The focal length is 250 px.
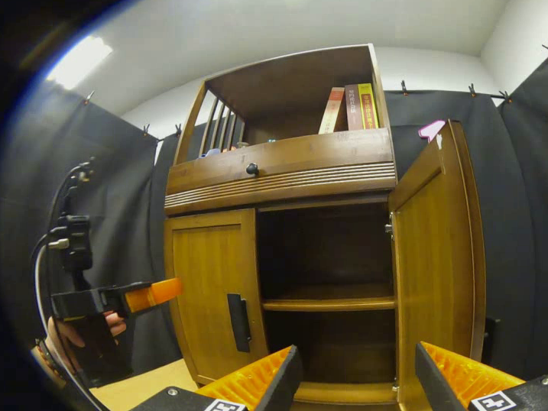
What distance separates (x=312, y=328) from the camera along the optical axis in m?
0.759

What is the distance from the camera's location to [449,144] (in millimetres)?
144

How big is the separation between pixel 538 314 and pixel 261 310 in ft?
3.473

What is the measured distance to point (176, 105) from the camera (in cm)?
203.4

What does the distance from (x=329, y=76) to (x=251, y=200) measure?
0.622 meters

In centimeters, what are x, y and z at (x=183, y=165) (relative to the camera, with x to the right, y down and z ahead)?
(-26.0, -12.9, 64.5)

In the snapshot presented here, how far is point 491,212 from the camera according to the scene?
672 mm

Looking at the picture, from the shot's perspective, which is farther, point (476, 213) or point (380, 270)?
point (380, 270)

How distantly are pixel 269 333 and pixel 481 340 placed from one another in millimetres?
455

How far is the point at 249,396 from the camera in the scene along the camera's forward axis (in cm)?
8.0

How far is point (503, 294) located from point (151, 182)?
1.994 meters

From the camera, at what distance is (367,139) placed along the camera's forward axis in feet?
1.507

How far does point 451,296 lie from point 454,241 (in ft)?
0.176

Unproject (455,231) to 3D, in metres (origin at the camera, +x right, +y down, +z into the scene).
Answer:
(0.133, 0.020, 0.143)

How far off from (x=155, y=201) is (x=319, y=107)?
1105 millimetres

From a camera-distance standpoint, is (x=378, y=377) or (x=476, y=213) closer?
(x=476, y=213)

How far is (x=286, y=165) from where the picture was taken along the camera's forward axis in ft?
1.679

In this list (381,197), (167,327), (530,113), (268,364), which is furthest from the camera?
(167,327)

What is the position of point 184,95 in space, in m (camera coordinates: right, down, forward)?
(-0.965, -1.219, 2.080)

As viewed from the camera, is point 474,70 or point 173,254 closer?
point 173,254

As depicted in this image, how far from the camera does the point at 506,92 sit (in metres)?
0.722

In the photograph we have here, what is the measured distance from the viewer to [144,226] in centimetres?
130.0

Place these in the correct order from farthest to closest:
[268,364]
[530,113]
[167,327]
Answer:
[167,327]
[530,113]
[268,364]
